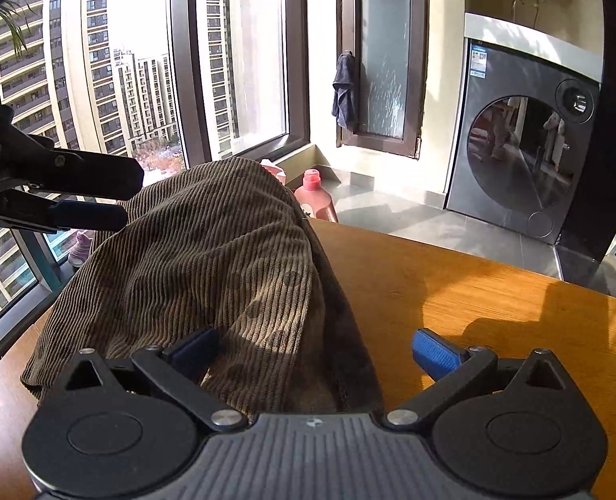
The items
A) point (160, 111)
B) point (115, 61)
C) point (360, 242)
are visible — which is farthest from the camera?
point (160, 111)

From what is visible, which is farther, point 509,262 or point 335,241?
point 509,262

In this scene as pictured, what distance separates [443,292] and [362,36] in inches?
56.47

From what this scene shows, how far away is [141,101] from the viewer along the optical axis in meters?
0.81

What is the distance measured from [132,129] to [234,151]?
0.57m

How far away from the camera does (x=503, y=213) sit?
46.16 inches

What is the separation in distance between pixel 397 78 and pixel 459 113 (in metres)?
0.35

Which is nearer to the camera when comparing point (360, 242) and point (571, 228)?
point (360, 242)

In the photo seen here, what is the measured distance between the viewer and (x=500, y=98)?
92.3cm

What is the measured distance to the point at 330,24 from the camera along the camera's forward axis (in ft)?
3.83

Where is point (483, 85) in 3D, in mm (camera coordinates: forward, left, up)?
(936, -711, 688)

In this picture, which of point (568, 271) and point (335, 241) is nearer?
point (335, 241)

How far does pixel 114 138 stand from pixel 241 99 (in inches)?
26.67

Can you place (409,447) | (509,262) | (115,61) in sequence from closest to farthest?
1. (409,447)
2. (115,61)
3. (509,262)

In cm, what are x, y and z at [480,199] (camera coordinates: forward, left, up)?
(121.3, -79.9, 24.0)

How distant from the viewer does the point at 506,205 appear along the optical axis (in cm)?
114.6

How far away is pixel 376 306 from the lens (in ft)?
0.70

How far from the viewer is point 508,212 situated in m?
1.15

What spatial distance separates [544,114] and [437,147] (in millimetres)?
554

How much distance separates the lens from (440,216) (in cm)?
132.7

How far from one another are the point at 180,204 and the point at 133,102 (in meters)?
0.90

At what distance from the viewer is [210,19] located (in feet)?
2.87

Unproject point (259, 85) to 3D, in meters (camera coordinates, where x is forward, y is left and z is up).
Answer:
(1.336, 0.246, 0.830)
